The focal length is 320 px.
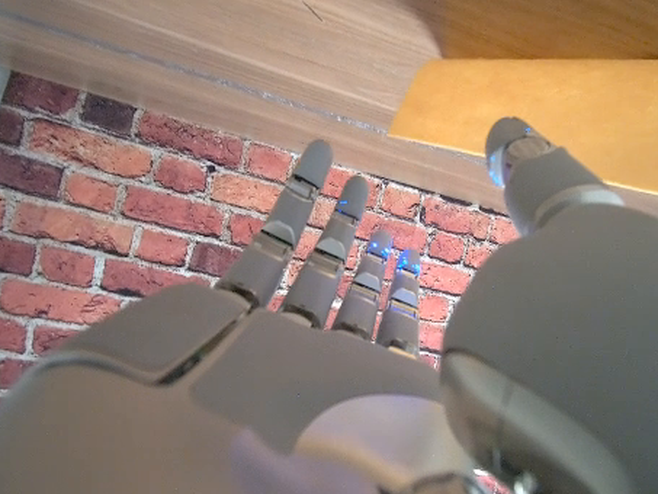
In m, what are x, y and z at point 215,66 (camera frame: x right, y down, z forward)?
(-0.128, -0.194, 0.404)

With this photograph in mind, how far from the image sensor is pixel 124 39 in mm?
405

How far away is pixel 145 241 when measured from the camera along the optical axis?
27.87 inches

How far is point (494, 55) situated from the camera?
23.6 centimetres

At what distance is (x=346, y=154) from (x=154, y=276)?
45.0cm

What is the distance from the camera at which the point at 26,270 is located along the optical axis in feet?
2.286

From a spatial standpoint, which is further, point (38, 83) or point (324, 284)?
point (38, 83)

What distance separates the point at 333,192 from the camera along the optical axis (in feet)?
2.369

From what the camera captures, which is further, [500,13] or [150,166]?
[150,166]

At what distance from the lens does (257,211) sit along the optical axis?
71.6 cm

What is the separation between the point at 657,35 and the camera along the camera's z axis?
17.4 cm

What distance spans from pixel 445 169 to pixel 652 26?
37.4 centimetres

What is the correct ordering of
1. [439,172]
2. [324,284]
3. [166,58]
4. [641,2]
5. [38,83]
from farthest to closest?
[38,83]
[439,172]
[166,58]
[641,2]
[324,284]

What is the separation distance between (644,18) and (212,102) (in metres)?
0.527

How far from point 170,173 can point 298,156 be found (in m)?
0.253

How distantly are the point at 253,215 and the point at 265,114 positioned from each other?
0.791 ft

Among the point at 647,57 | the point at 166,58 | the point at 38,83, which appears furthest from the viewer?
the point at 38,83

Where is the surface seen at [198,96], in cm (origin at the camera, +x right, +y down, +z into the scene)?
(-19.4, -21.1, 53.4)

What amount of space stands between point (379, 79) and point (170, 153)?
20.56 inches

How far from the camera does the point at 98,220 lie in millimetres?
700

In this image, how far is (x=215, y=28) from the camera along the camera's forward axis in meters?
0.324

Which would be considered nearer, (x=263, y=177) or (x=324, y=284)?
(x=324, y=284)

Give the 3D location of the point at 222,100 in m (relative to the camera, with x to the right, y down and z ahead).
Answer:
(-0.155, -0.203, 0.522)
